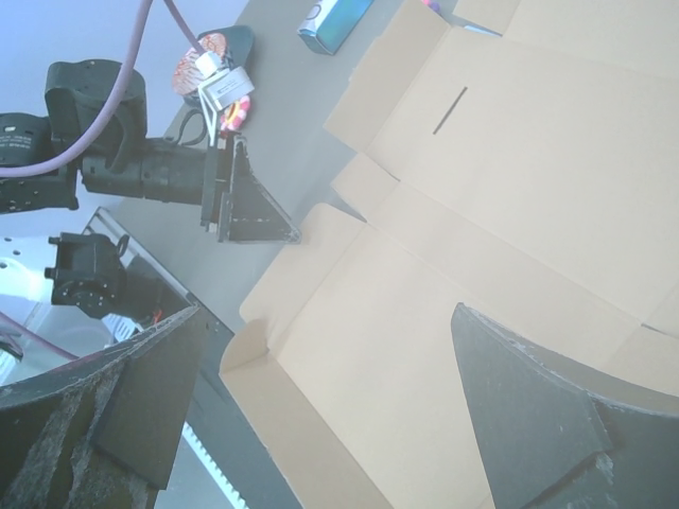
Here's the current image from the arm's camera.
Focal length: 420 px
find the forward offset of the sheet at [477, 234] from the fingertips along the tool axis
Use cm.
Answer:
18.6
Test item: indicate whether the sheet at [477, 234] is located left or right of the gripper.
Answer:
right
